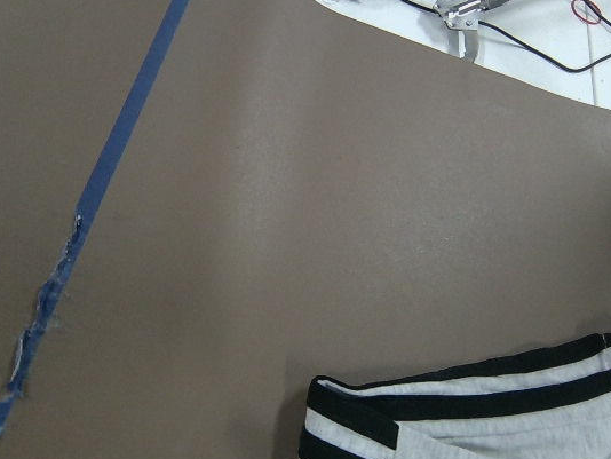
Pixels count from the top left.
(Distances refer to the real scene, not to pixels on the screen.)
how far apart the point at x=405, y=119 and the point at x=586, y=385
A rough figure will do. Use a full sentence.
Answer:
The Euclidean distance from the point at x=405, y=119 to the point at x=586, y=385 measures 19 cm.
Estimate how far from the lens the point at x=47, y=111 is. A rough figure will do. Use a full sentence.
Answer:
The camera sees the point at x=47, y=111 at a depth of 28 cm.
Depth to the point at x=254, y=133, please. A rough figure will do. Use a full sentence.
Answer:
The point at x=254, y=133 appears at a camera distance of 31 cm.
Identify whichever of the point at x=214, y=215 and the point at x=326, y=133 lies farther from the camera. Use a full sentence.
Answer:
Between the point at x=214, y=215 and the point at x=326, y=133, the object deeper in the scene is the point at x=326, y=133.
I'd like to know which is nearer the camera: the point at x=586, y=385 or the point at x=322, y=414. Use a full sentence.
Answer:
Of the point at x=586, y=385 and the point at x=322, y=414, nearest the camera position is the point at x=322, y=414.
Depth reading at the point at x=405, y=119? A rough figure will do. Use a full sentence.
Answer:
Relative to the camera, the point at x=405, y=119 sits at a depth of 34 cm.
